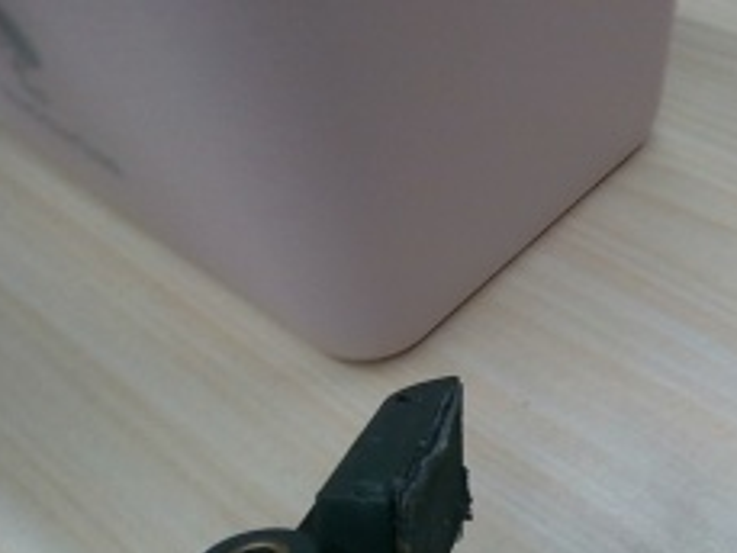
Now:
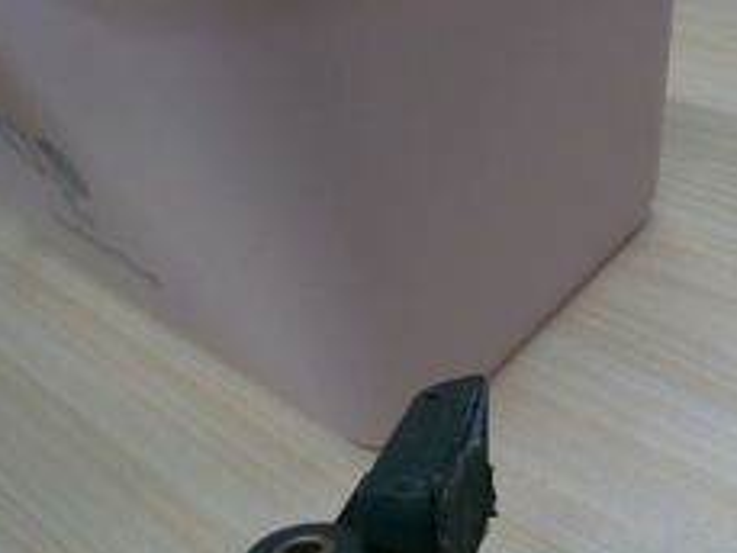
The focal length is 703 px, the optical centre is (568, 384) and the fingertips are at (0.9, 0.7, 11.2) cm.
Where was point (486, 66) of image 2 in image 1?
out of view
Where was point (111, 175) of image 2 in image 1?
[68, 50]
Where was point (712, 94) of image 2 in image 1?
[724, 13]
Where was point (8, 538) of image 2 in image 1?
out of view
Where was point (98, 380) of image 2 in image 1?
[54, 276]
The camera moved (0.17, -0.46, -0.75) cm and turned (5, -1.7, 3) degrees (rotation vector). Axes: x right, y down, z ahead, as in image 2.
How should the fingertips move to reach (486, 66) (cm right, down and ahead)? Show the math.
In image 1: out of view, so can't triangulate
Depth by eye ≈ 14.8 cm
Right of the camera = (x − centre x) × depth / focal length = (486 − 568) × 14.8 / 703 = -1.7 cm
Down from the camera = (y − centre y) × depth / focal length = (66 − 384) × 14.8 / 703 = -6.7 cm
From the fingertips = (right, down, depth) − fingertips = (-1.7, -6.7, 14.8) − (0.9, 0.7, 11.2) = (-2.6, -7.4, 3.6) cm
If I closed now, would that point be between the fingertips? no
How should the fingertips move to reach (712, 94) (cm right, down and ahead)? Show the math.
In image 1: (724, 13)
Lens distortion: small, but the parallax is too slight for a reliable depth
Depth by eye ≈ 31.4 cm
Right of the camera ≈ 6.5 cm
Down from the camera ≈ -13.1 cm
From the fingertips = (right, down, depth) − fingertips = (6.5, -13.1, 31.4) − (0.9, 0.7, 11.2) = (5.6, -13.8, 20.2) cm
If I closed now, would that point be between the fingertips? no
